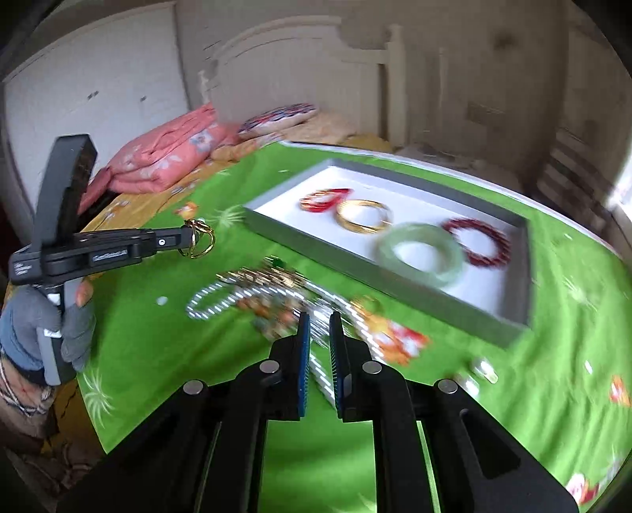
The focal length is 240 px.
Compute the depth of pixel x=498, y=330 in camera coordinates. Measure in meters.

approx. 0.134 m

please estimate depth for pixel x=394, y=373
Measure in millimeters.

approx. 71 mm

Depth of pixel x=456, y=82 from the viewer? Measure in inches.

approx. 25.6 in

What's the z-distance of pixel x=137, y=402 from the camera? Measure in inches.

approx. 5.1 in

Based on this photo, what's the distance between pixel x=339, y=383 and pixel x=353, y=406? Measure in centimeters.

approx. 1.0 cm

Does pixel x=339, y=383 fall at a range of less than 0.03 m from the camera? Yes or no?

no

